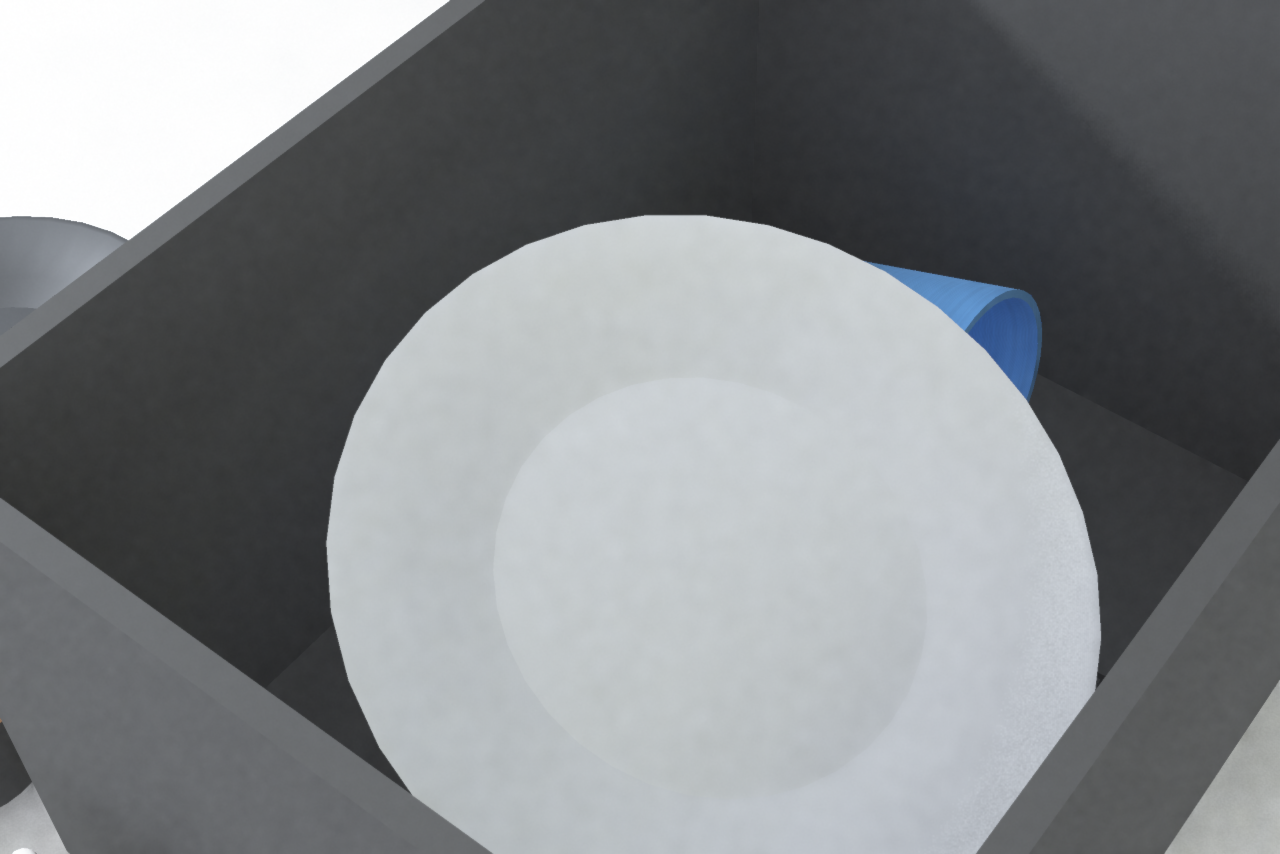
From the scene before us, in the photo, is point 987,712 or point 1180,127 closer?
point 987,712

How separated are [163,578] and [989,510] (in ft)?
0.885

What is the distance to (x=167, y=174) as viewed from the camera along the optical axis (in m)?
0.895

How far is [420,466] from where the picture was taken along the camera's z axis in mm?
602

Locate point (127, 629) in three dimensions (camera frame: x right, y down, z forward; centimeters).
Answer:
(-12.2, 4.8, 46.2)

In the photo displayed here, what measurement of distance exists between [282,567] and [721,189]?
0.852 ft

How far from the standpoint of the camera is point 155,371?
22.50 inches

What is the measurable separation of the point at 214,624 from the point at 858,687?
0.721 ft

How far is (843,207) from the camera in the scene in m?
0.813

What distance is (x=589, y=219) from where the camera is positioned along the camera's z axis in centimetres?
73.9

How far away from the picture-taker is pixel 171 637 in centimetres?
46.0

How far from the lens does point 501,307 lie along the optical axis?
627 mm

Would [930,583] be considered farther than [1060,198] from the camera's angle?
No

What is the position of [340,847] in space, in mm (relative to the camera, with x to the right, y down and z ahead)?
(-71, 100, 459)

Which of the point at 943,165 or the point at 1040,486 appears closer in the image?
the point at 1040,486

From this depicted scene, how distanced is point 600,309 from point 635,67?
120 mm

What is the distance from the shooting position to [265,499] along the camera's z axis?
650 mm

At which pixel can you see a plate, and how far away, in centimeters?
(707,555), 62.1 centimeters
